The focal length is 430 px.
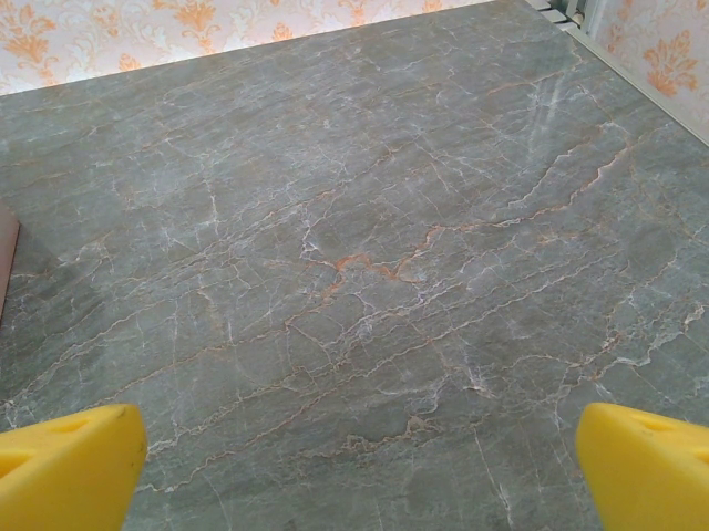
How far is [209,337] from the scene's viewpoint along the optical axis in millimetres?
190

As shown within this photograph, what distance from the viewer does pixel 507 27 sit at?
351 millimetres

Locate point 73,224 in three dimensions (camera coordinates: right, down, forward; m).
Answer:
(-0.165, -0.022, 0.248)

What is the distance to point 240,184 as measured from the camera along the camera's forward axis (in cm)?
25.6

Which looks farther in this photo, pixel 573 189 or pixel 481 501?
pixel 573 189

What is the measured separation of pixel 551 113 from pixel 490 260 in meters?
0.129

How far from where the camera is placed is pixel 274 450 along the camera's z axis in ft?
0.515

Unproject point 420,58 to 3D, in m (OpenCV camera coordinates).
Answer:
(0.047, -0.157, 0.331)

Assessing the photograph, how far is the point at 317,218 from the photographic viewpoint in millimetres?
231

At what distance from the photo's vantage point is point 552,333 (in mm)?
176

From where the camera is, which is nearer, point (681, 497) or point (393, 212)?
point (681, 497)

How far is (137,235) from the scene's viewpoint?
0.236 meters

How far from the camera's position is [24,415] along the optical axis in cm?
17.5

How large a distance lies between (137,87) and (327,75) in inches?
6.09

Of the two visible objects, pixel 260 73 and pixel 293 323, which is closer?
pixel 293 323

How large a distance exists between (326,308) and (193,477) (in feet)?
0.271

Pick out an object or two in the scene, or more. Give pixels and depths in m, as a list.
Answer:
- pink tin (4,260): 0.228 m

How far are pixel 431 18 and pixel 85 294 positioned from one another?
1.132 feet
